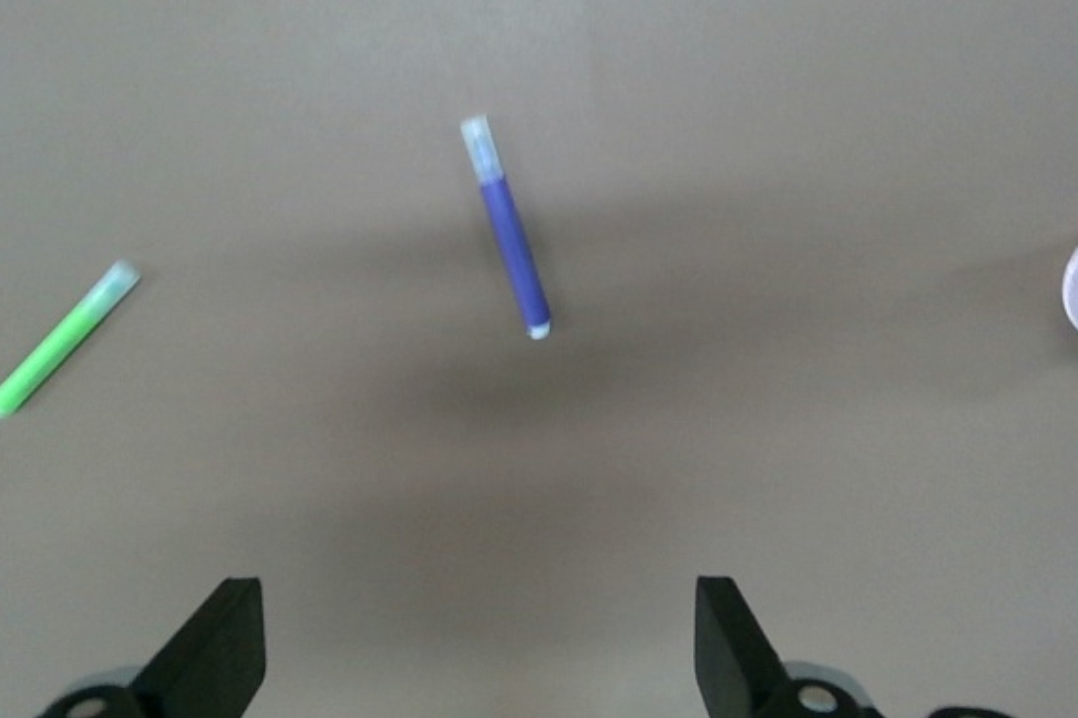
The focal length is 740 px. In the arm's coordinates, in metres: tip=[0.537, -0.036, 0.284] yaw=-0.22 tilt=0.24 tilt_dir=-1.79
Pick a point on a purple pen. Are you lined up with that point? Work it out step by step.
Purple pen: at (510, 228)
Going straight down, the gripper lands at: (507, 268)
Error right in the image ≈ 0.003 m
Error up in the image ≈ 0.024 m
Image right, in the arm's axes = (cos(yaw), sin(yaw)) = (cos(-0.22), sin(-0.22)) = (0.976, -0.218)
Image up, in the arm's axes = (-sin(yaw), cos(yaw)) = (0.218, 0.976)
Move = error right × image right + error up × image up = 0.003 × (0.976, -0.218) + 0.024 × (0.218, 0.976) = (0.008, 0.023) m
Goal = tip + move = (0.537, -0.036) + (0.008, 0.023) = (0.545, -0.013) m
Length of the move = √(0.008² + 0.023²) = 0.024 m
Lined up (within 0.02 m)? 0.024 ≥ 0.02, so no
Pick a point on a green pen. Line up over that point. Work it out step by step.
Green pen: at (57, 343)
Going straight down, the gripper lands at: (507, 268)
Error right in the image ≈ -0.274 m
Error up in the image ≈ -0.040 m
Image right, in the arm's axes = (cos(yaw), sin(yaw)) = (cos(-0.22), sin(-0.22)) = (0.976, -0.218)
Image up, in the arm's axes = (-sin(yaw), cos(yaw)) = (0.218, 0.976)
Move = error right × image right + error up × image up = -0.274 × (0.976, -0.218) + (-0.040) × (0.218, 0.976) = (-0.276, 0.021) m
Goal = tip + move = (0.537, -0.036) + (-0.276, 0.021) = (0.261, -0.015) m
Length of the move = √((-0.276)² + 0.021²) = 0.277 m
Lined up already (within 0.02 m)? 0.277 ≥ 0.02, so no
